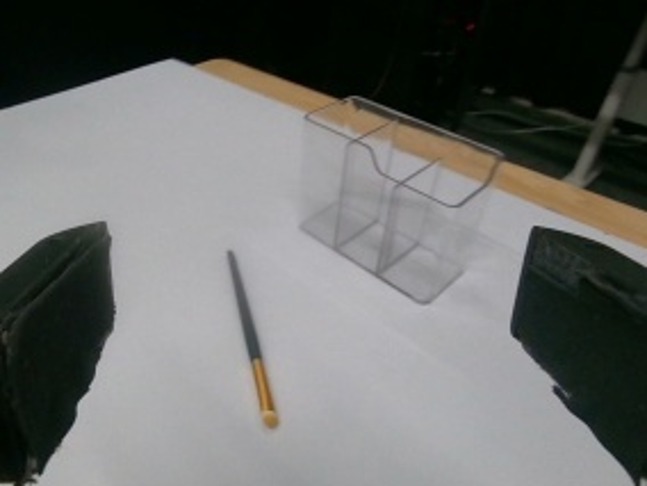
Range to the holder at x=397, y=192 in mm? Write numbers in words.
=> three hundred twenty-one millimetres
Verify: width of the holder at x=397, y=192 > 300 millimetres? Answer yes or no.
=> no
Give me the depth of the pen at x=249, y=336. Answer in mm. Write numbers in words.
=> three hundred twenty-two millimetres
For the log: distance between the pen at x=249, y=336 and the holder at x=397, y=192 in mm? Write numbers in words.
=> one hundred thirty-four millimetres
